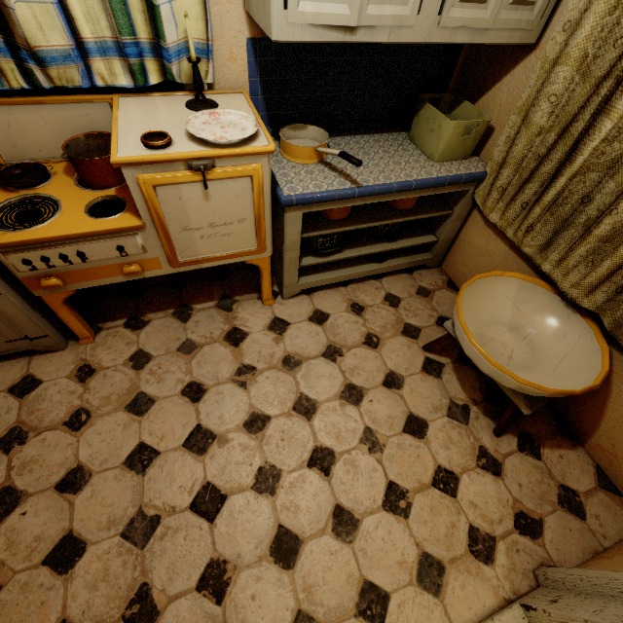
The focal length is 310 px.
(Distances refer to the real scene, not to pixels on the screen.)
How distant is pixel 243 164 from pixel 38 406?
1.61 m

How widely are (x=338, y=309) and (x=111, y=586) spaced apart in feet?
5.69

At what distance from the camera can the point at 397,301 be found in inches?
88.1

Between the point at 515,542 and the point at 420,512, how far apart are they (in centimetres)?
44

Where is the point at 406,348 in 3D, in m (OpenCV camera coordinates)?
(0.61, 0.24, 2.00)

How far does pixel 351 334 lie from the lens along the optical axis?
2.04m

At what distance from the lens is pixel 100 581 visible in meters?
1.23

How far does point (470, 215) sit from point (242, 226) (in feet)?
5.08

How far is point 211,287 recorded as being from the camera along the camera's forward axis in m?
2.17

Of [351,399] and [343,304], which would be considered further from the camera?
[343,304]

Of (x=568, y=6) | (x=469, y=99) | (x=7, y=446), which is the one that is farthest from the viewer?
(x=469, y=99)

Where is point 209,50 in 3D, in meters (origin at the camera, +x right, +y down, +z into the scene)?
(-0.47, -1.20, 1.43)

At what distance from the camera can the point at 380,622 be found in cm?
123

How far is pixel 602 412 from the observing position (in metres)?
1.60

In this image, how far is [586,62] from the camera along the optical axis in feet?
4.26

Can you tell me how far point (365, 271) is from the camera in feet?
7.25

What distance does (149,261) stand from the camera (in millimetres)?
1545

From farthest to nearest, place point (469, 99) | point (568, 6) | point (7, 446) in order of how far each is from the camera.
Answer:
point (469, 99) > point (7, 446) > point (568, 6)

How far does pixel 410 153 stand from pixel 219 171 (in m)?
1.20

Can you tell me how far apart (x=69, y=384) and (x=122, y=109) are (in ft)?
4.62

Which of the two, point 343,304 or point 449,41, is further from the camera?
point 343,304

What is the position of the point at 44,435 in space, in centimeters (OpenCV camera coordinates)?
(-131, 61, 153)

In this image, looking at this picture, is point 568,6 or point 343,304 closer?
point 568,6
